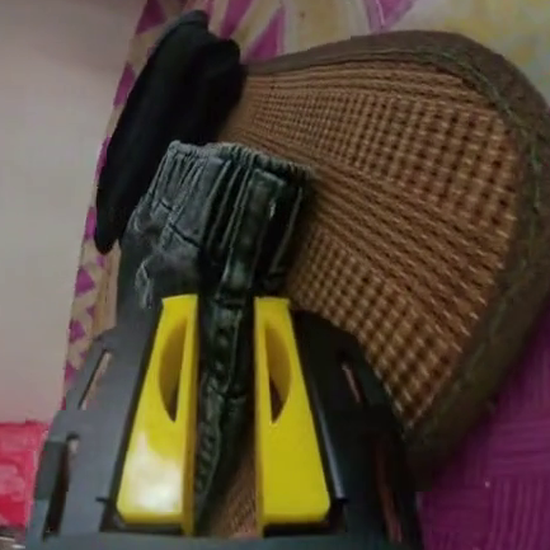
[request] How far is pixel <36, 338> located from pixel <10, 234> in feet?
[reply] 2.8
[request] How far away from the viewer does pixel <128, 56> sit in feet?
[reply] 5.5
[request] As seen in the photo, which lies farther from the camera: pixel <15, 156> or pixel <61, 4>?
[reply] pixel <15, 156>
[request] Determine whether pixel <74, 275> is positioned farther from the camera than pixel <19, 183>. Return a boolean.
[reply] True
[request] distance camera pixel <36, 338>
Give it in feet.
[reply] 7.6
